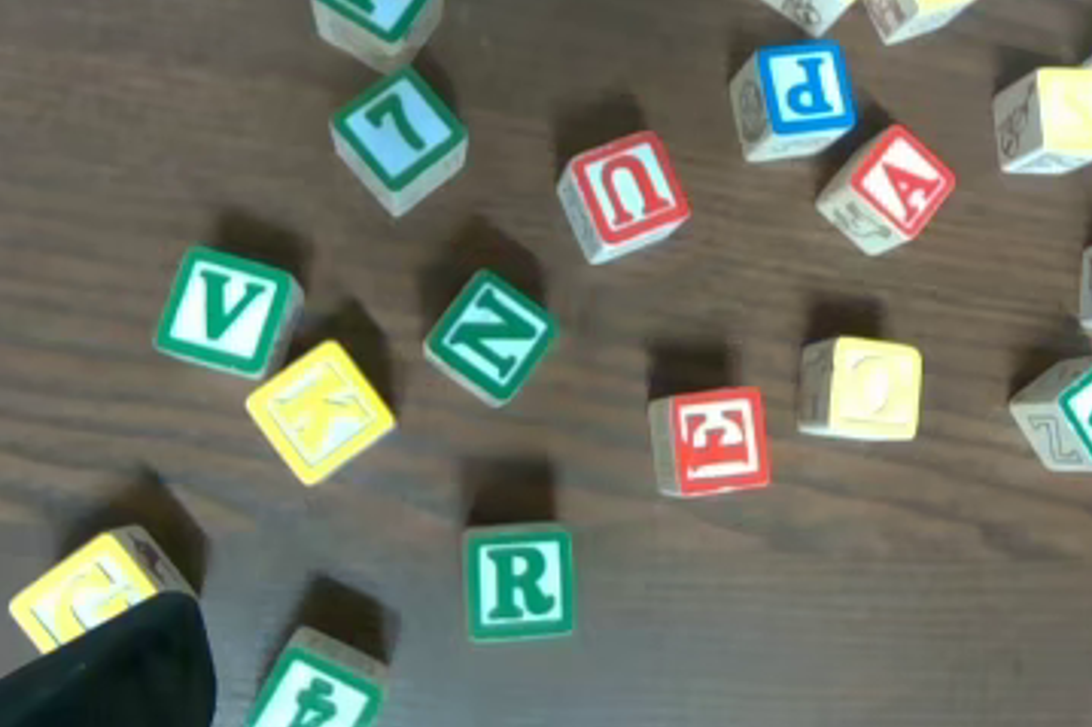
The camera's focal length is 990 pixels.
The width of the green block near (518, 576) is 3.0 cm.
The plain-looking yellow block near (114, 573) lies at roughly 25.7 cm from the camera.
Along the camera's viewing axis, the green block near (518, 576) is 28.1 cm out.
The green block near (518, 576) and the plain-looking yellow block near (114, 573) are 10.6 cm apart.
